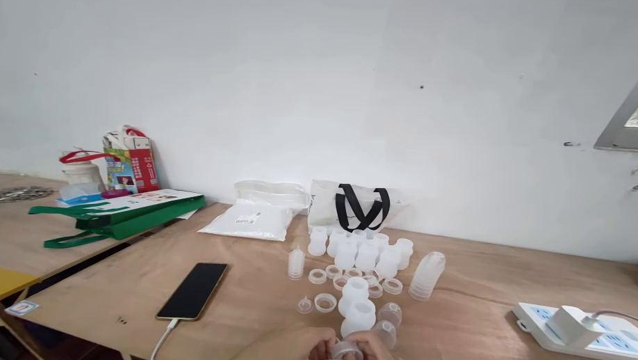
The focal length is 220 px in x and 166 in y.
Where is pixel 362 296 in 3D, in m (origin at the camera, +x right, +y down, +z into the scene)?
(0.074, 0.266, 0.372)

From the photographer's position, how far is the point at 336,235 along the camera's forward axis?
59.6cm

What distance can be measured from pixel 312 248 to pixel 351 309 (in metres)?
0.261

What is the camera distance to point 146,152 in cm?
86.2

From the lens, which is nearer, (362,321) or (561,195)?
(362,321)

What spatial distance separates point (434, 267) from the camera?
1.488ft

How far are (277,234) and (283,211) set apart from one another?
130 millimetres

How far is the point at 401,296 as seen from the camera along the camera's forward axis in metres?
0.485

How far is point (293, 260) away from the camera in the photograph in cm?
50.2

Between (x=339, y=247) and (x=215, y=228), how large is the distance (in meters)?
0.403

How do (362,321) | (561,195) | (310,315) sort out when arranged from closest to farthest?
(362,321) < (310,315) < (561,195)

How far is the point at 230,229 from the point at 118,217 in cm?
30.5

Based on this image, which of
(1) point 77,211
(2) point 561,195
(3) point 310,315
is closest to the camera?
(3) point 310,315

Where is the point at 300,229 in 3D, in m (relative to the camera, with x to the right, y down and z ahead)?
(-0.065, 0.225, 0.748)

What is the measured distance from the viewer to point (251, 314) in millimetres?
400

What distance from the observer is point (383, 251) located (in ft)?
1.759

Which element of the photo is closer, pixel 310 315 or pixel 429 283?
pixel 310 315

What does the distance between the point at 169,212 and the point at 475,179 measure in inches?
40.11

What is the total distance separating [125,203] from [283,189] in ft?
1.695

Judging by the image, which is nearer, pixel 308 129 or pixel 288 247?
pixel 288 247

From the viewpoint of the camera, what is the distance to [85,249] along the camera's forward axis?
0.563 m

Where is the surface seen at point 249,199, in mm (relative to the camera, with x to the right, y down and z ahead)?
(-281, 107, 878)

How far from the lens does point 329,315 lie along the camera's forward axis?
0.417m
